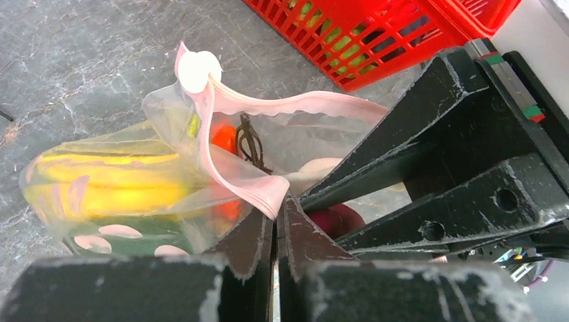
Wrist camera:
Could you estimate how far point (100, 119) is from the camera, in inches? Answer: 15.6 inches.
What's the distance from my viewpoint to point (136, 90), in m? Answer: Its depth is about 0.414 meters.
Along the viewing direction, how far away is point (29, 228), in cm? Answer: 35.6 centimeters from the camera.
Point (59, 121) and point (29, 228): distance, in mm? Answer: 117 millimeters
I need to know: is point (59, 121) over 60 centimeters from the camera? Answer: No.
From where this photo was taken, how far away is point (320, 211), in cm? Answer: Roughly 18.5 centimeters from the viewpoint.
